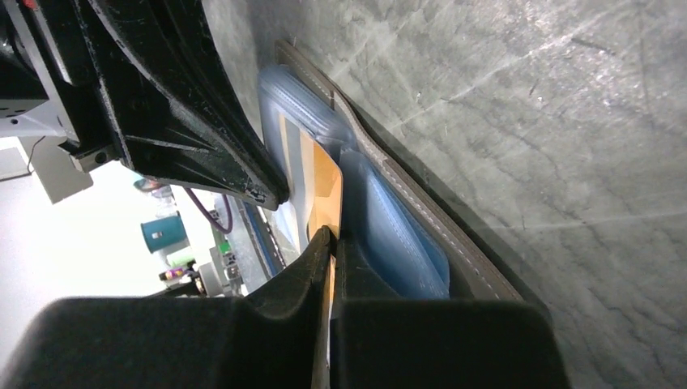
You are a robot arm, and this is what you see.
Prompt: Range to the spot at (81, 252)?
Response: 2514 millimeters

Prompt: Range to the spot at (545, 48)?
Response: 64 millimeters

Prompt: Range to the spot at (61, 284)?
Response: 2425 millimeters

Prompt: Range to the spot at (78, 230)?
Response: 2554 millimeters

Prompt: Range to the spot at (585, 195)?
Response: 66 millimeters

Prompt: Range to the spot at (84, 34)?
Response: 139 millimeters

